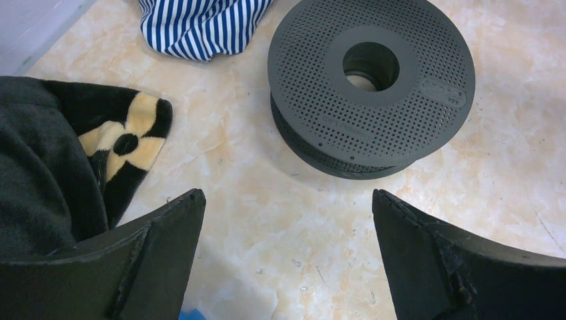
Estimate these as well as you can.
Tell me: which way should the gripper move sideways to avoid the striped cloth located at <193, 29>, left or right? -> right
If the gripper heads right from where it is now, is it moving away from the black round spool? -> no
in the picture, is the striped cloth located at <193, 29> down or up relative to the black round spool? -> up
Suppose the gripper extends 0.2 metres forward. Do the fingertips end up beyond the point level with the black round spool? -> yes
